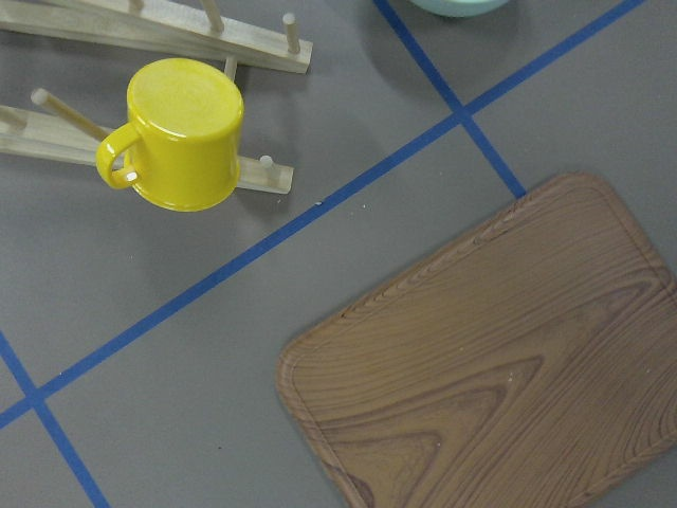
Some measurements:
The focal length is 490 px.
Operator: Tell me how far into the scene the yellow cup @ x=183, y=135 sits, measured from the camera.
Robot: 27.2 cm.
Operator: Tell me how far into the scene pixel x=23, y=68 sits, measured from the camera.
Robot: 38.9 cm.
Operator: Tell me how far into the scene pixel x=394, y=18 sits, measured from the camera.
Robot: 39.6 cm.
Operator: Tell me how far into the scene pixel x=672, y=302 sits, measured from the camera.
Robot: 36.5 cm.
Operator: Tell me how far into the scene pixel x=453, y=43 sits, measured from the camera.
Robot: 39.5 cm.
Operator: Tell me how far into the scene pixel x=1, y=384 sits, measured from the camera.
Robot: 36.8 cm.
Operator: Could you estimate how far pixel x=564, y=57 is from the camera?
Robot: 39.5 cm.
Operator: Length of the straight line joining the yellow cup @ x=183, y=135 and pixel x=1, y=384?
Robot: 25.3 cm.
